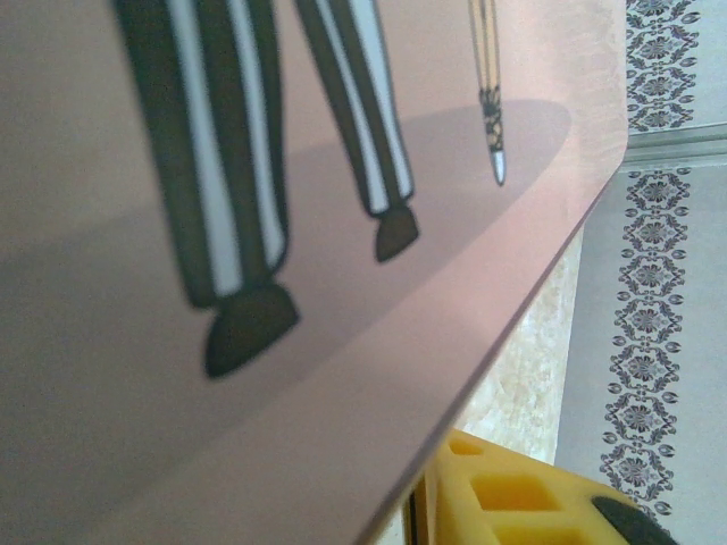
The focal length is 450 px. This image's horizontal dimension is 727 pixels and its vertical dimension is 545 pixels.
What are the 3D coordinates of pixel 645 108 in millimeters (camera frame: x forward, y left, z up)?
(562, -369, 214)

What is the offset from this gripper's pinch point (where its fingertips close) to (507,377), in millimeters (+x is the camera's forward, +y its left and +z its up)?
(238, -112, -41)

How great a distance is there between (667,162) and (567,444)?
39.6 centimetres

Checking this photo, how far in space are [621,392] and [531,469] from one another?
0.562m

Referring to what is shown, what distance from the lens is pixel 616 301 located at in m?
0.575

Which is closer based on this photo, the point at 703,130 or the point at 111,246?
the point at 111,246

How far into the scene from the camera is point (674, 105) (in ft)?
1.790

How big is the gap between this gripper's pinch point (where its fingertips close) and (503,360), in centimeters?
25.4

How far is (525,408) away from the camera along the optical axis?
37.8cm

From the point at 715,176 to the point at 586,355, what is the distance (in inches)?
11.10

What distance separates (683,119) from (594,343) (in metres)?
0.307

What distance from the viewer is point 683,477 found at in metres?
0.475

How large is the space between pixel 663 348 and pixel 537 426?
0.772 feet

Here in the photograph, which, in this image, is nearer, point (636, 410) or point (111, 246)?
point (111, 246)

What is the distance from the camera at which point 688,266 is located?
0.545 meters

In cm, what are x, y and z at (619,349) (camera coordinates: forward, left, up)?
(55.2, -32.9, -9.1)

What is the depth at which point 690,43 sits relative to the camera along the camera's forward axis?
46.7 centimetres

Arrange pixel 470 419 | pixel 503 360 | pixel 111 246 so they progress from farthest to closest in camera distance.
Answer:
pixel 503 360 → pixel 470 419 → pixel 111 246

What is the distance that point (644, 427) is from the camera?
509 millimetres

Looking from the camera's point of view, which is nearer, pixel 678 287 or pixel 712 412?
pixel 712 412

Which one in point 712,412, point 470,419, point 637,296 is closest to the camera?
point 470,419

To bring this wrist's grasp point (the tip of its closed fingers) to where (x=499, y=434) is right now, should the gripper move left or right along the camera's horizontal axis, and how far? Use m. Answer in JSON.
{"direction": "right", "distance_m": 0.103}

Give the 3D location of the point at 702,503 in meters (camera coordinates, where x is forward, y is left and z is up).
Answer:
(0.460, -0.361, -0.236)

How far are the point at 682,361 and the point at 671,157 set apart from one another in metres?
0.272

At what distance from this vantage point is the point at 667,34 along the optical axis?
1.519 feet

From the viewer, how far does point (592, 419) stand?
539mm

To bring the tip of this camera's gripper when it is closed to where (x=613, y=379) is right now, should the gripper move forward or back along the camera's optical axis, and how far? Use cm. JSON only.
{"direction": "forward", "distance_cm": 44.9}
